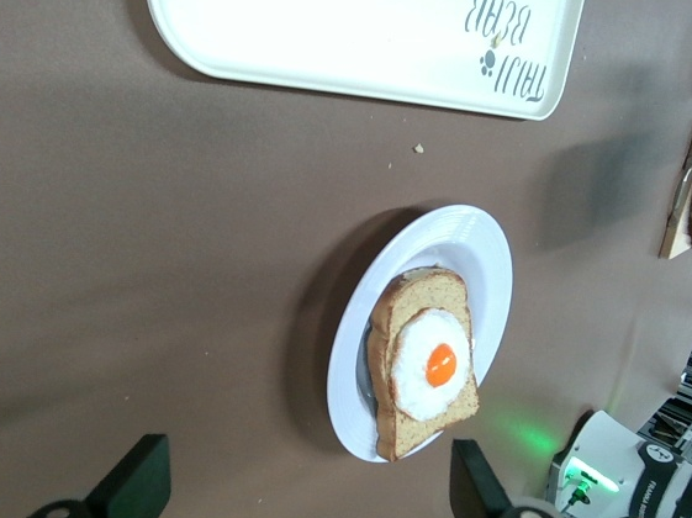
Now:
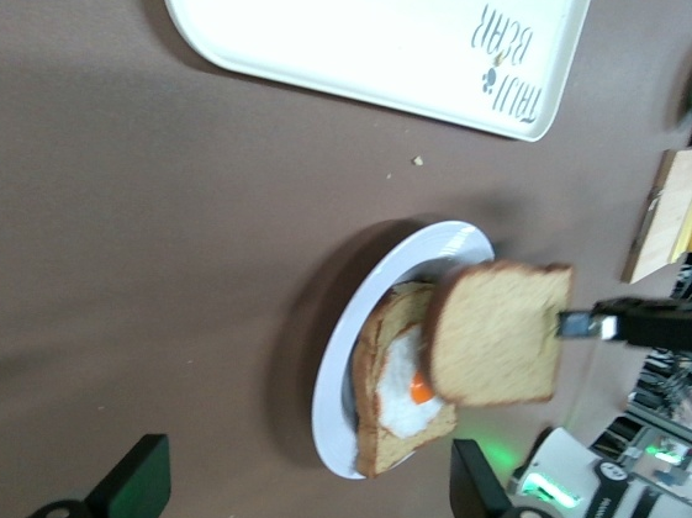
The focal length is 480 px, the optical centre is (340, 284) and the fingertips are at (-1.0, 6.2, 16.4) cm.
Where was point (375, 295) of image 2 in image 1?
[380, 282]
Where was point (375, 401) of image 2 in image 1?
[391, 385]
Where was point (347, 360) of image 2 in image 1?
[360, 347]
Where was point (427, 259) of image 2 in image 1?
[432, 244]
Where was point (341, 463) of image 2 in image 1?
[362, 447]
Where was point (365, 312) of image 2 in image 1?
[372, 300]
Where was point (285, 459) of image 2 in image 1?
[308, 445]
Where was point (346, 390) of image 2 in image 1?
[363, 375]
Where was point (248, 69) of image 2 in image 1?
[237, 75]
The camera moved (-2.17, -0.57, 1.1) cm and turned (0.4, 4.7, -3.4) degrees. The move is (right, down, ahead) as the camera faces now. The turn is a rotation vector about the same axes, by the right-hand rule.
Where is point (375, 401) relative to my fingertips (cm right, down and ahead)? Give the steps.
In image 1: (391, 385)
Lens distortion: small
With the camera's turn undone = (391, 385) rotated by (-0.4, -4.7, 3.4) degrees = (345, 390)
Disparity in x = 345 − 375 = -30 px
Pixels from centre = 345 − 340 = 5 px
Depth = (focal length × move right − pixels from centre × move ahead) / disparity = (480 × (-2.17) − 5 × 1.1) / (-30) = (-1041.6 − 5.5) / (-30) = -1047.1 / (-30) = 34.9 cm
Right of the camera = (x − centre x) × depth / focal length = (375 − 340) × 34.9 / 480 = 2.5 cm
Down from the camera = (y − centre y) × depth / focal length = (401 − 284) × 34.9 / 480 = 8.5 cm
From the fingertips = (right, down, depth) − fingertips = (2.5, 8.5, 34.9) − (-1.0, 6.2, 16.4) = (3.5, 2.3, 18.5) cm
Between the fingers? no
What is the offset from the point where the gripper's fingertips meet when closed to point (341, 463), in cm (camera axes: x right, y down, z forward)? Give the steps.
In image 1: (362, 447)
Lens distortion: small
With the camera's turn undone = (362, 447) rotated by (-0.4, -4.7, 3.4) degrees = (313, 451)
Disparity in x = 313 − 341 = -28 px
Pixels from centre = 313 − 340 = -27 px
Depth = (focal length × move right − pixels from centre × move ahead) / disparity = (480 × (-2.17) − (-27) × 1.1) / (-28) = (-1041.6 − (-29.7)) / (-28) = -1011.9 / (-28) = 36.1 cm
Right of the camera = (x − centre x) × depth / focal length = (341 − 340) × 36.1 / 480 = 0.1 cm
Down from the camera = (y − centre y) × depth / focal length = (463 − 284) × 36.1 / 480 = 13.5 cm
From the fingertips = (right, down, depth) − fingertips = (0.1, 13.5, 36.1) − (-1.0, 6.2, 16.4) = (1.1, 7.3, 19.7) cm
Between the fingers? no
